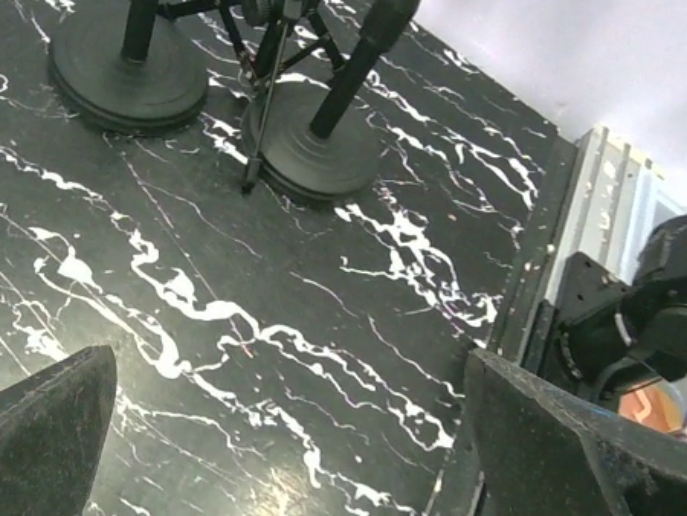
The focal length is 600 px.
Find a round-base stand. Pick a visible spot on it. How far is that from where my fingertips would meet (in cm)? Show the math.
Where the fingertips would meet: pixel (289, 363), depth ≈ 14.9 cm
Round-base stand: pixel (153, 98), depth ≈ 40.3 cm
Ahead = object depth - fingertip depth = 40.3 - 14.9 = 25.4 cm
Right of the fingertips ≈ -9.5 cm
Down from the fingertips ≈ -14.8 cm
Straight-line distance = √(ahead² + right² + down²) = √(25.4² + (-9.5)² + (-14.8)²) = 30.9 cm
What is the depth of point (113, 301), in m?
0.34
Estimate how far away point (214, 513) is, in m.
0.32
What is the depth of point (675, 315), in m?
0.35
